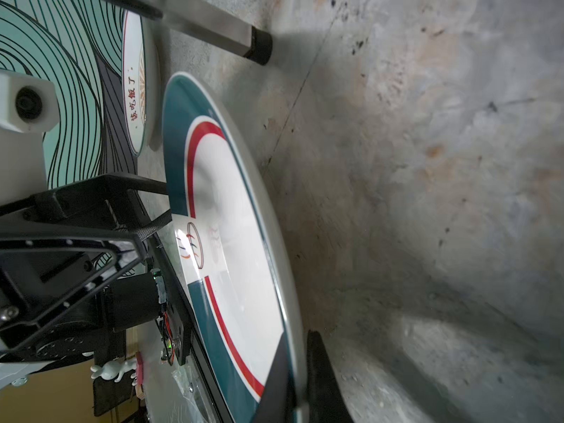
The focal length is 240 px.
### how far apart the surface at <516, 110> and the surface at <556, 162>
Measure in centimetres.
roughly 1.5cm

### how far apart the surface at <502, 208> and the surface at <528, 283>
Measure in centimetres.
roughly 1.9cm

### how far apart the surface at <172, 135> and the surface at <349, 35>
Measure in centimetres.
roughly 12.5cm

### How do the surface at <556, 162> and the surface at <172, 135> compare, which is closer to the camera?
the surface at <556, 162>

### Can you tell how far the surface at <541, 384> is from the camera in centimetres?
roughly 5.6cm

